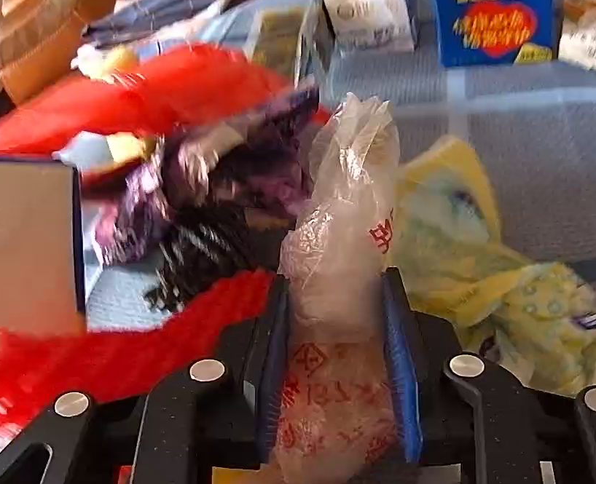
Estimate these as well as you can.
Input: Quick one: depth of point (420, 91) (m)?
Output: 0.241 meters
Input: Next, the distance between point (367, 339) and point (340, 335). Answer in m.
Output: 0.007 meters
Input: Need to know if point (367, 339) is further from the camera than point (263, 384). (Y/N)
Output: Y
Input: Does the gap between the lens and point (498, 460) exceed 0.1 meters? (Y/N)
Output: N
